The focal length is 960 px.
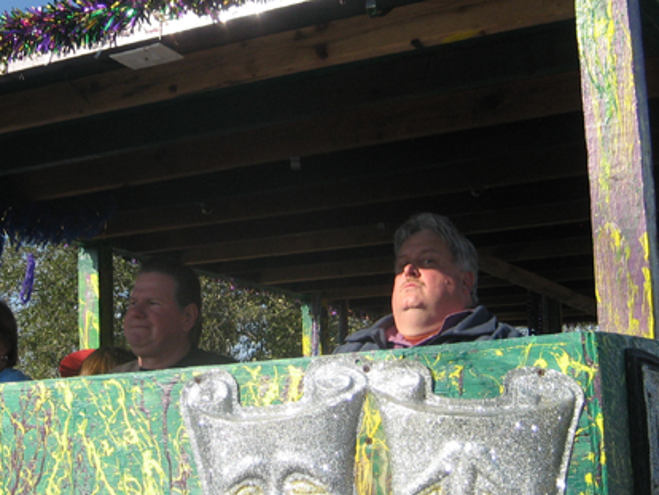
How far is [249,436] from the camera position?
6.58 feet

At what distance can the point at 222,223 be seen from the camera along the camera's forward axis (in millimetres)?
5464

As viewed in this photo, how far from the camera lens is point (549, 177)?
14.7 ft

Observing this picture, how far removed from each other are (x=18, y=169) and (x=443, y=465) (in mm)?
2811

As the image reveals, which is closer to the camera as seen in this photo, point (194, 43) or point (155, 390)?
point (155, 390)

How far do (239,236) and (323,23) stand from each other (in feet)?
9.11

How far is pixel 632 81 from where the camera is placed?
7.73 ft

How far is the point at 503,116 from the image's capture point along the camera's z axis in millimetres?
3807

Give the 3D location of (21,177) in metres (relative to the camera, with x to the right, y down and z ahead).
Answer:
(-1.53, -0.35, 4.61)

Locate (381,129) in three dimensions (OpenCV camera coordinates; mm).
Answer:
(209, -484, 3970)

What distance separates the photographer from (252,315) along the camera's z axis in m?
18.4

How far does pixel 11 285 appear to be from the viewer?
1802 cm

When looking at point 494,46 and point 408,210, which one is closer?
point 494,46

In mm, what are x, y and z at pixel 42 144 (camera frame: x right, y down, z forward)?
(-1248, -450, 4050)

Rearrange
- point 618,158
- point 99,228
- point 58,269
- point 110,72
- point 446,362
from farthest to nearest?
point 58,269, point 99,228, point 110,72, point 618,158, point 446,362

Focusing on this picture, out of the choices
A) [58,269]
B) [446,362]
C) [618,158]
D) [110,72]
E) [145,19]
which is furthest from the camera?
[58,269]

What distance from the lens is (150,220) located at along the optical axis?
17.4 feet

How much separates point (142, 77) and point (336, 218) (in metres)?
2.21

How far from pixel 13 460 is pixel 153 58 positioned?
1.32m

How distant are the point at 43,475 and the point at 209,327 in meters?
15.7

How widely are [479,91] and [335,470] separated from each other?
2.17 metres

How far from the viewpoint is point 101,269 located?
18.8ft

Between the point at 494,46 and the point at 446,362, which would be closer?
the point at 446,362
